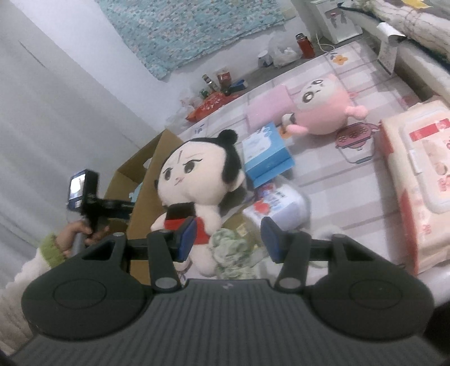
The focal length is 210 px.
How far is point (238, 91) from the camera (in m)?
1.540
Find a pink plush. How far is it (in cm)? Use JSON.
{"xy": [321, 107], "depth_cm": 26.6}
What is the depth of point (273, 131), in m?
0.354
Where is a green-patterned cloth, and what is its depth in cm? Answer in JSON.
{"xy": [233, 253], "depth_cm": 23.5}
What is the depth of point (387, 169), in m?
0.215
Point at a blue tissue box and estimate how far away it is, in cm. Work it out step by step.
Position in the image: (267, 155)
Edges: (244, 166), (284, 143)
Size in pixels = √((284 - 244)² + (166 - 143)²) = 46 px
Real size ≈ 7.2 cm
Distance from the camera = focal length · real size / size in pixels = 210 · 7.2 / 46 = 32.9 cm
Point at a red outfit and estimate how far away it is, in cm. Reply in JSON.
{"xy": [203, 233], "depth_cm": 28.2}
